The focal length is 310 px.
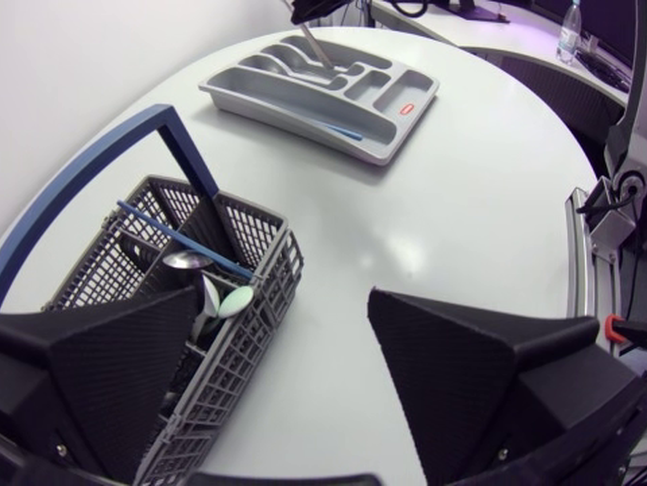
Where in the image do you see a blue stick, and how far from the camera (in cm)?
(170, 232), 19.8 cm

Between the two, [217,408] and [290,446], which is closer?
[217,408]

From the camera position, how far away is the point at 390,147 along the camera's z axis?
38.2 cm

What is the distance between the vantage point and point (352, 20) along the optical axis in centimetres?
124.9

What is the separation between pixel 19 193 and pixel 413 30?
125.8cm

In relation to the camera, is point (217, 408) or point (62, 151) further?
point (62, 151)

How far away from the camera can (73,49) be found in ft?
1.171

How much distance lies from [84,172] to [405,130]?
39.3 cm

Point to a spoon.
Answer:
(183, 261)

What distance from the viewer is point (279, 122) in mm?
437

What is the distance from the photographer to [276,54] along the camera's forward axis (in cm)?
55.6

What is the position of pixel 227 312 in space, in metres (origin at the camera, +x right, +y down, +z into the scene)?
(-0.056, 0.042, 0.172)

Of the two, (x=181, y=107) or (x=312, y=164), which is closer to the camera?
(x=312, y=164)

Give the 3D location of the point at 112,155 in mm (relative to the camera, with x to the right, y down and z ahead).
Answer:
(-107, -44, 125)

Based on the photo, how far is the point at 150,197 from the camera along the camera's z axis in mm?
253

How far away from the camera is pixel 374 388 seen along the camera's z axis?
25.8cm

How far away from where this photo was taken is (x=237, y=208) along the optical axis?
229 millimetres

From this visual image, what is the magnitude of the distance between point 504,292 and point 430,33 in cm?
87.5

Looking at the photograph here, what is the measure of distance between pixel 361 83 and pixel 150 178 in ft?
1.286
